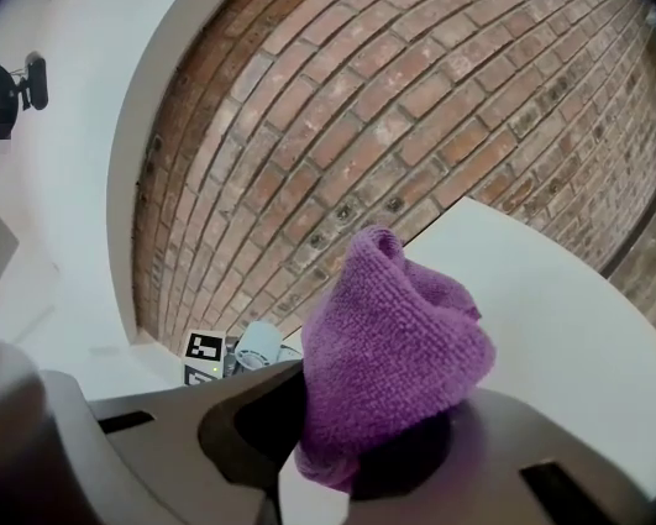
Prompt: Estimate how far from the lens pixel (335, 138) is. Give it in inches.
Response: I'd estimate 13.0 inches.

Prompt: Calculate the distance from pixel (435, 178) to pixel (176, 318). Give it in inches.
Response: About 44.4 inches, straight-line.

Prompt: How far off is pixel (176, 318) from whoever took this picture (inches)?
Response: Depth: 28.9 inches.

